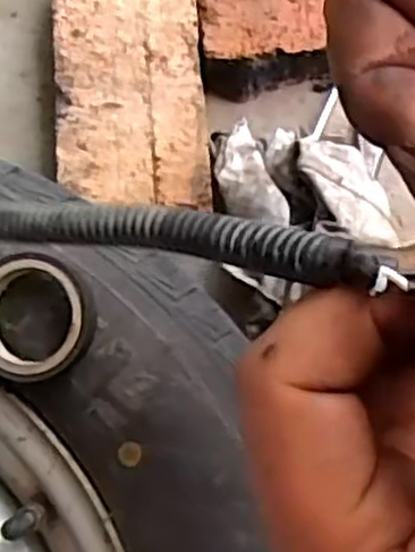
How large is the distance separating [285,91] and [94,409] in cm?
31.7

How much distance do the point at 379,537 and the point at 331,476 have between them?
0.041 feet

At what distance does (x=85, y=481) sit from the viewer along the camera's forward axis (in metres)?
0.40

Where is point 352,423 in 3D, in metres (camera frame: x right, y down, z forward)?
(0.026, 0.026, 0.146)

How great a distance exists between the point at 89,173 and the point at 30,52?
14.8 cm

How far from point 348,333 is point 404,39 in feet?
0.20

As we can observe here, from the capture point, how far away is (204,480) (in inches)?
15.11

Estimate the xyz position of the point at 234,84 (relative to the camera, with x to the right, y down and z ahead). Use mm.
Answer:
(20, -146, 614)

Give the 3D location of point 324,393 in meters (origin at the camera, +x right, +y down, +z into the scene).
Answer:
(0.021, 0.021, 0.147)

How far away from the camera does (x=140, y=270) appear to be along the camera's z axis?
0.42 metres

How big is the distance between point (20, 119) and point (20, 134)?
13 millimetres

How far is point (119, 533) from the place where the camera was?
15.40 inches

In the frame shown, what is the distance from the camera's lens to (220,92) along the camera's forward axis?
61.3 cm

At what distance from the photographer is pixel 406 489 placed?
0.15 meters

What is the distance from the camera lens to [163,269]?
437 millimetres

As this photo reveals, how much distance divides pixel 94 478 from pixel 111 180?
24.4 cm

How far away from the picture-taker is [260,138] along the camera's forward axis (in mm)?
605

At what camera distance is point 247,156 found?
0.60 m
